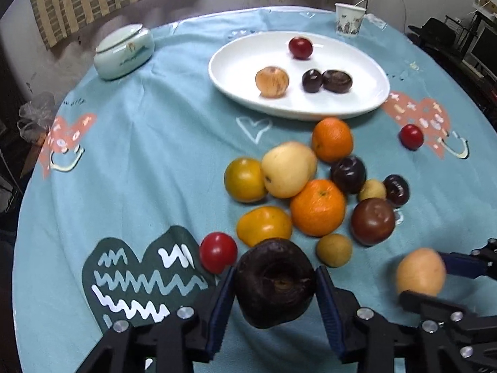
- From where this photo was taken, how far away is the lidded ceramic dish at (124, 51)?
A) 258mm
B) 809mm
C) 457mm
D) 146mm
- A) 258mm
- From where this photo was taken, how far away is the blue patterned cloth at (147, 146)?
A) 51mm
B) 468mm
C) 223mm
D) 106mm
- C) 223mm
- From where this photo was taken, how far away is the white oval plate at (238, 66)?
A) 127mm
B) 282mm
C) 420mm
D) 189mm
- B) 282mm
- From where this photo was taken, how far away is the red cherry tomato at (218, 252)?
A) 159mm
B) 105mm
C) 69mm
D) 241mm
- A) 159mm
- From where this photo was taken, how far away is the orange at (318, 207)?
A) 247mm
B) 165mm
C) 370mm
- B) 165mm
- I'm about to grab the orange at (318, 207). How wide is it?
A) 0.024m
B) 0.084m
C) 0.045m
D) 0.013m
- C) 0.045m
